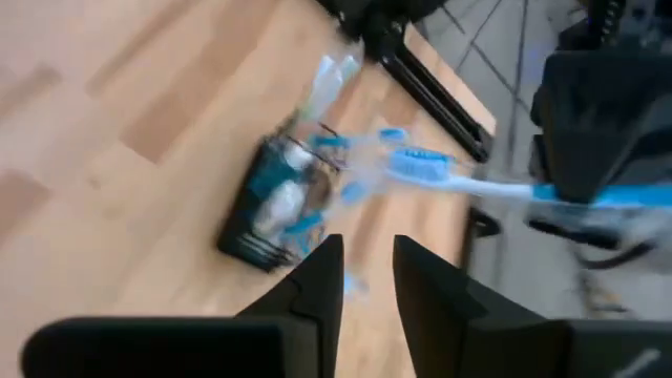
(1) Distance, the spot at (441,246) to the spot at (523,67)?
A) 3.6 m B) 7.9 m C) 1.6 m D) 17.3 m
Solution: A)
(2) Distance, the spot at (179,127) to the spot at (498,63)?
A) 14.6 m B) 1.6 m C) 7.0 m D) 3.4 m
Solution: D)
(3) Distance, the spot at (539,258) to the spot at (606,282)?
A) 1.0 m B) 3.2 m C) 5.7 m D) 1.7 m
Solution: A)
(4) What's the front-to-back distance from the spot at (441,246) to the spot at (498,63), relative to the camera?
A) 4.2 m B) 7.0 m C) 11.7 m D) 2.5 m
Solution: D)
(5) I'd like to know how much farther the spot at (606,282) is than the spot at (179,127) from where the camera is.
A) 1.5 m B) 2.6 m C) 4.4 m D) 0.9 m
Solution: B)
(6) From the camera, how far is the spot at (523,67)?
A) 5.1 m B) 7.6 m C) 3.5 m D) 2.3 m
Solution: C)
(7) Tell me: the spot at (531,43) or the spot at (539,258), which is nearer the camera?
A) the spot at (539,258) B) the spot at (531,43)
Solution: A)
